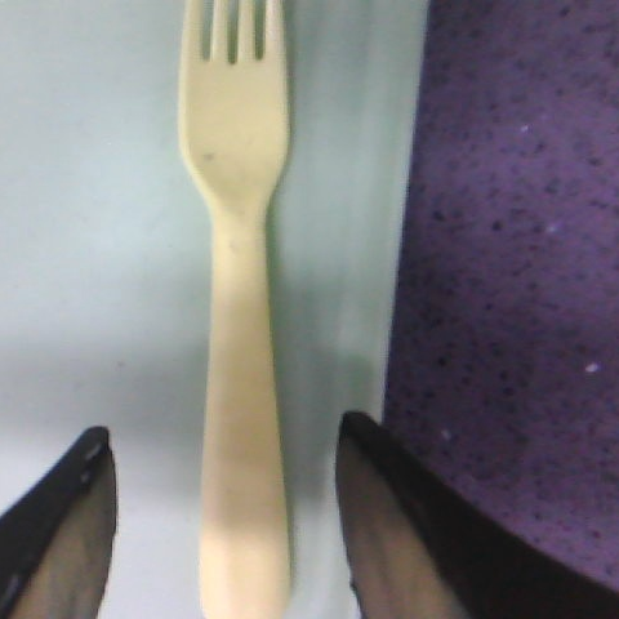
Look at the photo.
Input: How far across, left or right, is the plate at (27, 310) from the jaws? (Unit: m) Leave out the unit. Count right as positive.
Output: -0.050
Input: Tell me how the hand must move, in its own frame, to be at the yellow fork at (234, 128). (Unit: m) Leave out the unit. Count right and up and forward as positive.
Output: (0.000, 0.055, 0.055)
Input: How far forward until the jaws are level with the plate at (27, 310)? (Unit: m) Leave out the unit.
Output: 0.045
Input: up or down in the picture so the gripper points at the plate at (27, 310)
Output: up
